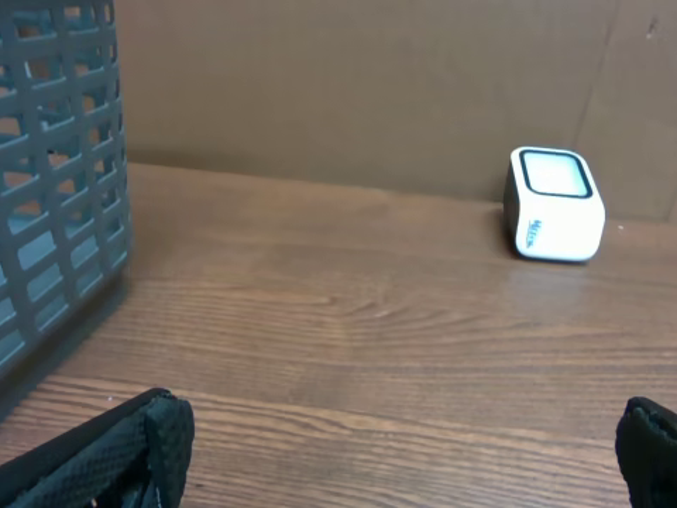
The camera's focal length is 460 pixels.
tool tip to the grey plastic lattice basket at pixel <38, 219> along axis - 0.170 metres
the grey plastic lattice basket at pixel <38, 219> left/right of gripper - left
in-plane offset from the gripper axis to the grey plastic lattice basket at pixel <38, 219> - left: 0.206 metres / down: 0.023 metres
